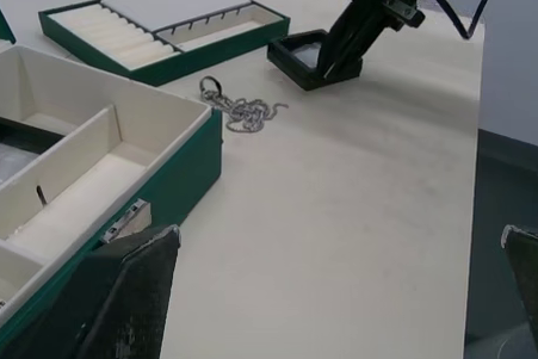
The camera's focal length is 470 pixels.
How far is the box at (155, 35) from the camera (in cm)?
50.2
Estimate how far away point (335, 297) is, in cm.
27.5
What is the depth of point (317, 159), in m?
0.372
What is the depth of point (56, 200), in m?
0.296
